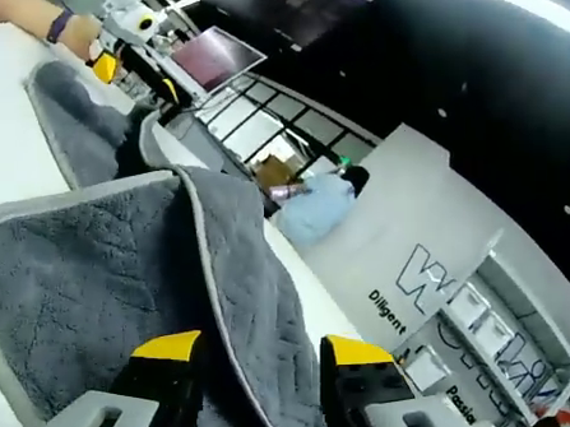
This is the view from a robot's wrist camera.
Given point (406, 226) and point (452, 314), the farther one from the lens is point (406, 226).
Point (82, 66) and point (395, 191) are 2868 mm apart.
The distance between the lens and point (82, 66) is 353 mm.
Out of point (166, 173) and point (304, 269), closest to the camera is point (166, 173).
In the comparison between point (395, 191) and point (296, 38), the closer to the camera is point (296, 38).
